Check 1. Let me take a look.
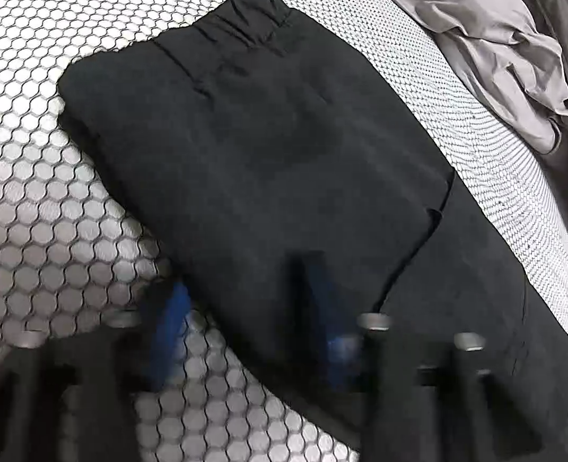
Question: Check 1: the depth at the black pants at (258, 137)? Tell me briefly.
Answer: It's about 17.3cm away.

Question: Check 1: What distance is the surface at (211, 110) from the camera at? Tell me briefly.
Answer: That's 16.4cm.

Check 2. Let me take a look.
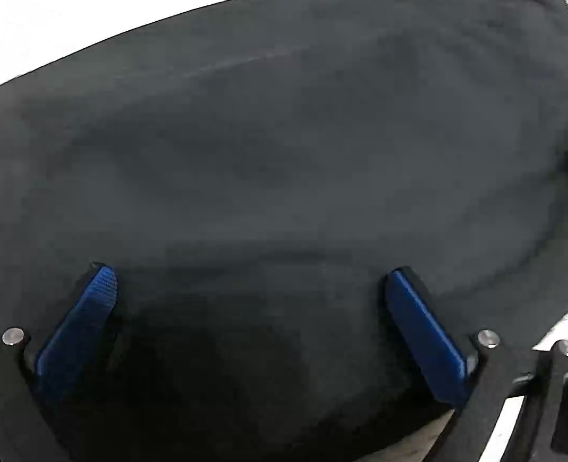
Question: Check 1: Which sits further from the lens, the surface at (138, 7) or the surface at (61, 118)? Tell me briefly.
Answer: The surface at (138, 7) is further.

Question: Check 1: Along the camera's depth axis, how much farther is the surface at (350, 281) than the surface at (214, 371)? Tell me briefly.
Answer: Approximately 4.5cm.

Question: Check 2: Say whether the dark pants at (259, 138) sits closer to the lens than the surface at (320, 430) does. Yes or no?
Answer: no

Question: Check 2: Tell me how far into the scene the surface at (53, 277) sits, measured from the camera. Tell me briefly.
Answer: That's 11.3cm.

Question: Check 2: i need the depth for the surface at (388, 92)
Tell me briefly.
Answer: I'd say 17.3cm.

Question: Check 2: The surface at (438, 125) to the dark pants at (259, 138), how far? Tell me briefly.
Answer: 10.4cm

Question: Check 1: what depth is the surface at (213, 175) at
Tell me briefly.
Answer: Roughly 14.3cm from the viewpoint.

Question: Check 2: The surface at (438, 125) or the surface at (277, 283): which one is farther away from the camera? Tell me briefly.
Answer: That would be the surface at (438, 125).

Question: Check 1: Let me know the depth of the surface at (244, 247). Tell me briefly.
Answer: That's 13.9cm.

